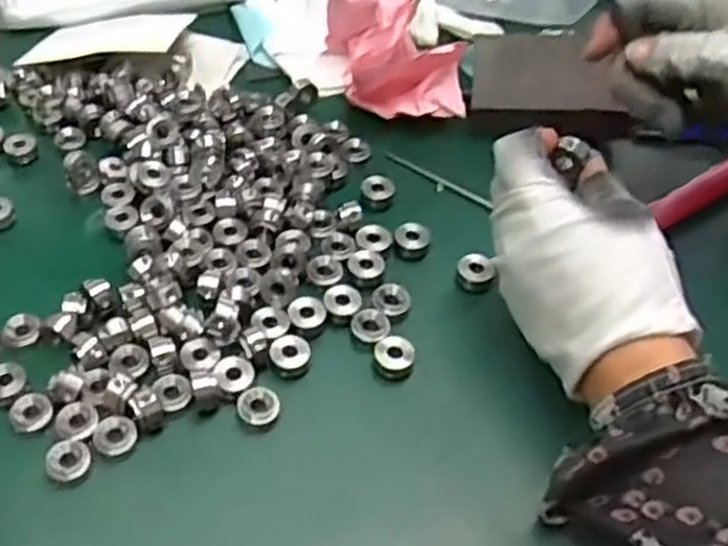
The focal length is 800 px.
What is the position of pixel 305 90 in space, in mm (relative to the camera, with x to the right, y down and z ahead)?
(-39, -120, 526)

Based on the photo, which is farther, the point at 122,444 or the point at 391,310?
the point at 391,310

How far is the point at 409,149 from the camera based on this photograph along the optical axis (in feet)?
1.787

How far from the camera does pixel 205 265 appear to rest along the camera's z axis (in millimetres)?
419

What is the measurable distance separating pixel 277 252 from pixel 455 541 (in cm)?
17.1

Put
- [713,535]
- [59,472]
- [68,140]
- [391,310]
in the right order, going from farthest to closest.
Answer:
1. [68,140]
2. [391,310]
3. [59,472]
4. [713,535]

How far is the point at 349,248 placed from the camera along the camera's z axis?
0.443 meters

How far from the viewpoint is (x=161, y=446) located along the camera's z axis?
1.188 feet

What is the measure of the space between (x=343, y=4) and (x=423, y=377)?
0.836 feet

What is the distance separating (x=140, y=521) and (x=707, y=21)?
0.347 metres

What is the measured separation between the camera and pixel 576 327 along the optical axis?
13.62 inches

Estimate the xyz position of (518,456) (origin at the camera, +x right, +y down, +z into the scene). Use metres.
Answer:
(0.068, 0.082, 0.372)

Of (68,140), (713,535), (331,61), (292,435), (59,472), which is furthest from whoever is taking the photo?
(331,61)

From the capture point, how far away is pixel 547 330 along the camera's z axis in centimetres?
36.1

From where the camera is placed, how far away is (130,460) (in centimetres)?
35.6

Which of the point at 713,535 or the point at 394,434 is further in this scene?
the point at 394,434

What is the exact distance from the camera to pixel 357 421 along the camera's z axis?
383 mm

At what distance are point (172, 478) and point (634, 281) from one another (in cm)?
21.4

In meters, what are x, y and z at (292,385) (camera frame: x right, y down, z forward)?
(-0.035, 0.055, 0.388)

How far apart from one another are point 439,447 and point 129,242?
19.5 centimetres

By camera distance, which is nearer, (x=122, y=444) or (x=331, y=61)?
(x=122, y=444)

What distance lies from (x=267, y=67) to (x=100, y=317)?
238mm

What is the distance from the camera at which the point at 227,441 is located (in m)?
0.368
